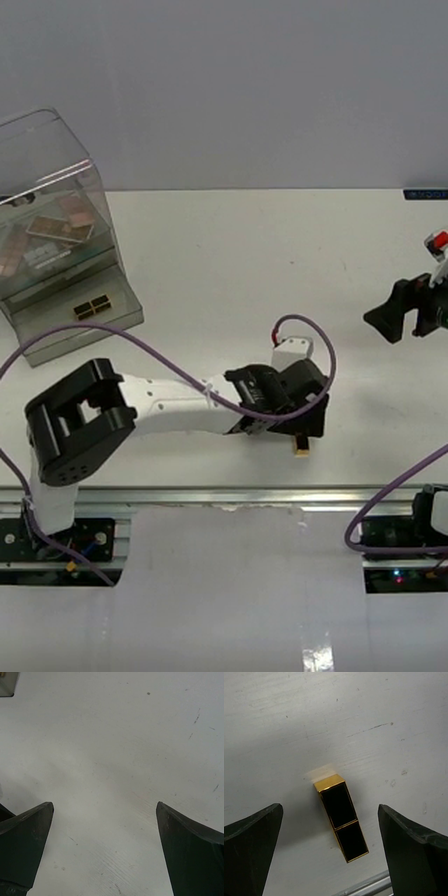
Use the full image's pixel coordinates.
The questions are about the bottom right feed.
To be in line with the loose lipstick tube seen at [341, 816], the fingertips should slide 10 mm right.
